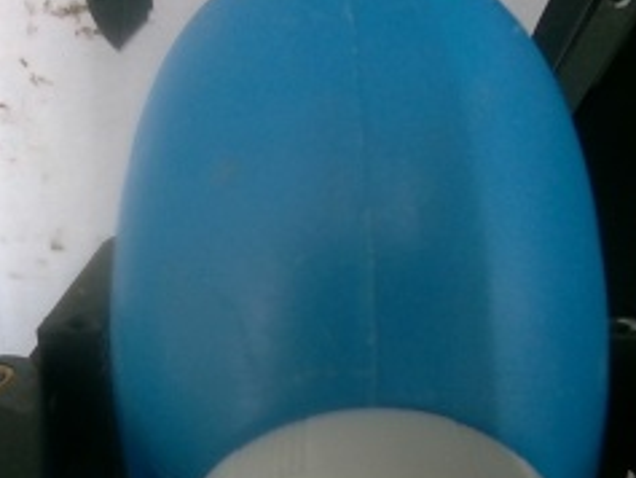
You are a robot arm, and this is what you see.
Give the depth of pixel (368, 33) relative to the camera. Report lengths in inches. 3
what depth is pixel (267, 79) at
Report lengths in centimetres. 7
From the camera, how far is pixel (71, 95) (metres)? 0.28
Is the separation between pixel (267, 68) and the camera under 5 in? Yes
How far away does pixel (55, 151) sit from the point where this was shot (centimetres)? 29
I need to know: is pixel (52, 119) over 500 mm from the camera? No
